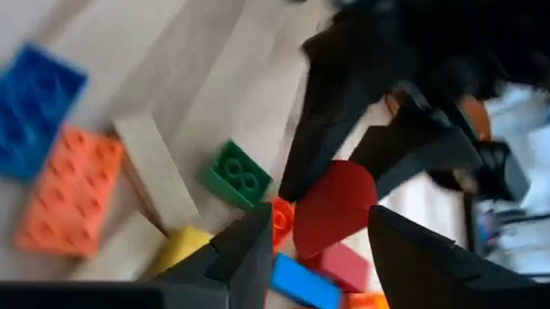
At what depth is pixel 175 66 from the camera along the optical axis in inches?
10.03

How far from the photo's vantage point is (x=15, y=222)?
16.4cm

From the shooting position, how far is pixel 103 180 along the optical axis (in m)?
0.178

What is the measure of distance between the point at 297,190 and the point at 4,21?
0.191 m

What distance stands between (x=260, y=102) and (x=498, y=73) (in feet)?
0.658

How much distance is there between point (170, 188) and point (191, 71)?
0.343ft

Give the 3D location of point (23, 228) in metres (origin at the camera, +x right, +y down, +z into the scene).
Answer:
(-0.114, 0.033, 0.150)

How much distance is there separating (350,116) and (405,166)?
3.9 cm

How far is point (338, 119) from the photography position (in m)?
0.133

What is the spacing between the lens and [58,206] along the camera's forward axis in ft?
0.527

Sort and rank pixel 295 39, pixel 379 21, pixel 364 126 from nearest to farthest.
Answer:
1. pixel 379 21
2. pixel 295 39
3. pixel 364 126

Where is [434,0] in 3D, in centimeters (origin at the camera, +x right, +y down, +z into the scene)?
(7.0, -6.8, 13.8)

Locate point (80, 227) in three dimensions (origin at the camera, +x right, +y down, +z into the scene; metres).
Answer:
(-0.097, 0.036, 0.164)

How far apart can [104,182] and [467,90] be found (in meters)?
0.190

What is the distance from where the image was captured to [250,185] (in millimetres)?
244

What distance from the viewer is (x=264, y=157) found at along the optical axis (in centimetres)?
28.7

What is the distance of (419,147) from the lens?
14.6 centimetres

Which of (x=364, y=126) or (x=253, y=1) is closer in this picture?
(x=253, y=1)

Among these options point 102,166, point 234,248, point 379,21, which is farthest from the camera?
point 102,166

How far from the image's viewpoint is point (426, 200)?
477 mm

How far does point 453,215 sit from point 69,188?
55.5 centimetres

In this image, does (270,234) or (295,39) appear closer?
(270,234)
